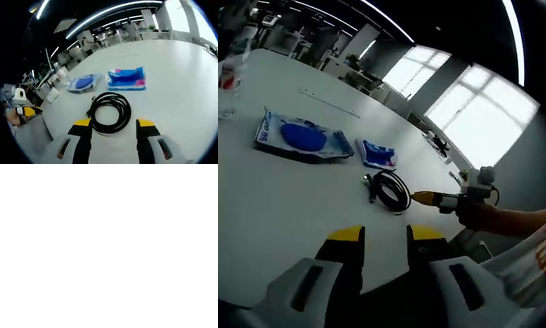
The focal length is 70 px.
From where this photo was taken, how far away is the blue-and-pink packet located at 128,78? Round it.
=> 23 centimeters
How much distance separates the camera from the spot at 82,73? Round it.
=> 47 centimeters
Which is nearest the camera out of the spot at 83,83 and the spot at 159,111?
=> The spot at 159,111
